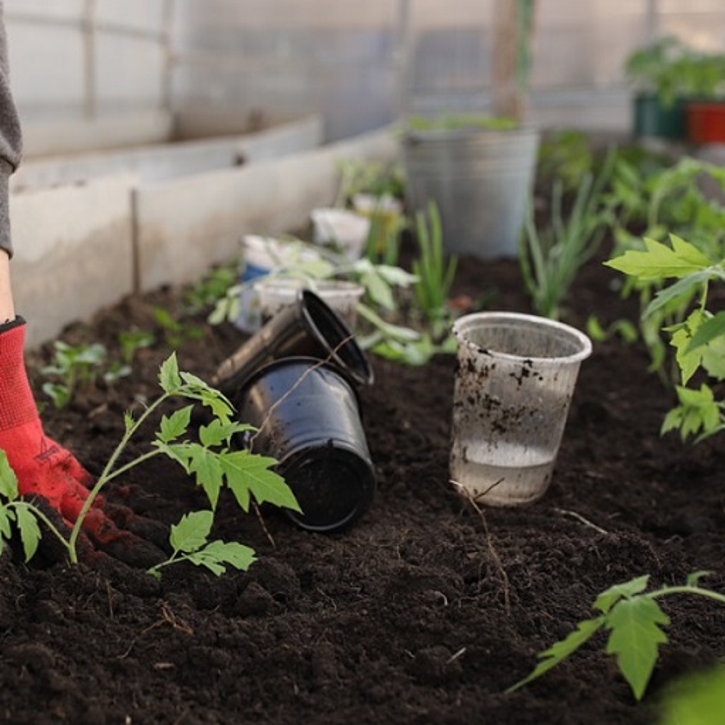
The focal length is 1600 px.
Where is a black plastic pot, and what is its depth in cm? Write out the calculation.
Position in the image: (311, 439)
Endpoints: (275, 361), (349, 524)
Size in the image = sqrt((349 - 275)^2 + (524 - 361)^2) = 179 px
Actual size: about 10.5 cm
Depth = focal length * actual size / size in the image = 1600 * 10.5 / 179 = 93.9 cm
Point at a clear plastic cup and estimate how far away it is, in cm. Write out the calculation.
Position in the image: (511, 403)
Endpoints: (494, 505), (527, 315)
Size in the image = sqrt((527 - 494)^2 + (505 - 315)^2) = 193 px
Actual size: about 11.9 cm
Depth = focal length * actual size / size in the image = 1600 * 11.9 / 193 = 98.7 cm
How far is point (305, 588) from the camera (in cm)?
86.9
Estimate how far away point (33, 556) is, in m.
0.861
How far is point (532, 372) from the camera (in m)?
0.968
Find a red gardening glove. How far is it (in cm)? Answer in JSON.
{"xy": [10, 423], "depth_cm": 89.2}
